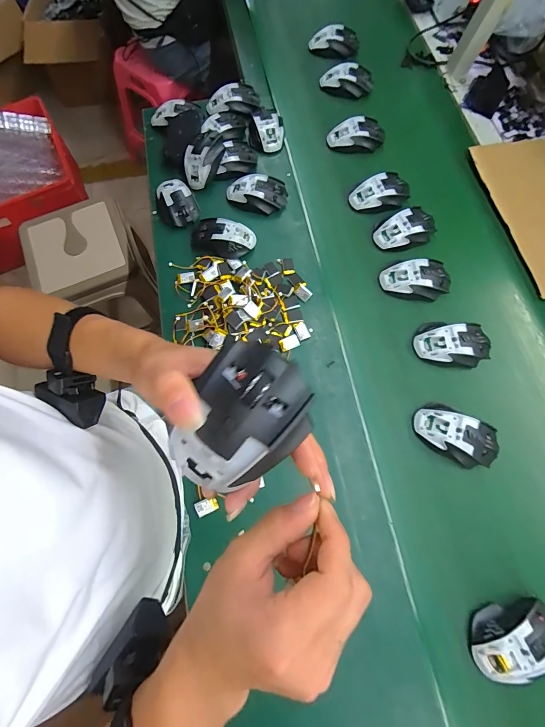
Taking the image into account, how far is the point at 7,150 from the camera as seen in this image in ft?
3.83

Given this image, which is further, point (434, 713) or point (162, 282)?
point (162, 282)

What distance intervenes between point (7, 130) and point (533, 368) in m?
1.74

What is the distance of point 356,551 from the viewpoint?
578mm

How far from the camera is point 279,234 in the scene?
2.207 feet

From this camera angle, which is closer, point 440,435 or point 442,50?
point 440,435

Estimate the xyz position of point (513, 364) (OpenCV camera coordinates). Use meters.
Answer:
(0.393, -0.014, 0.674)

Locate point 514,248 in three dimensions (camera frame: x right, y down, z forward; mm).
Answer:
(435, -227, 706)

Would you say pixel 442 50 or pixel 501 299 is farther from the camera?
pixel 442 50

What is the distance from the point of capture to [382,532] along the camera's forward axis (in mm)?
577

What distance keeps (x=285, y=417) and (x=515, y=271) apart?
0.68 m

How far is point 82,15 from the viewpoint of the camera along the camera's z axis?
1343mm

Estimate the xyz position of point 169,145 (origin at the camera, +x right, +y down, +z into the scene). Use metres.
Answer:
(-0.224, -0.468, 0.670)

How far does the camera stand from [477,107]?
781 millimetres

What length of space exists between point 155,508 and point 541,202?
85.6 cm

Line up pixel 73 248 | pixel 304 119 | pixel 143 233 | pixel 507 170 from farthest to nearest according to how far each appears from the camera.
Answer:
pixel 143 233 → pixel 73 248 → pixel 304 119 → pixel 507 170

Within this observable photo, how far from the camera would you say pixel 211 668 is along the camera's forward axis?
0.23 meters

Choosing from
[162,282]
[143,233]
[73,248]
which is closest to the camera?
[162,282]

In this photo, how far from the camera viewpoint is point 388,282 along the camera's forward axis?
2.175 ft

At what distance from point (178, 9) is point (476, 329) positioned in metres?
1.23

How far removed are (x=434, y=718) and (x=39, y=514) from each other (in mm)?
537

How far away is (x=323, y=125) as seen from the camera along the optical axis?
0.78m

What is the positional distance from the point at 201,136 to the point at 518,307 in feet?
2.22
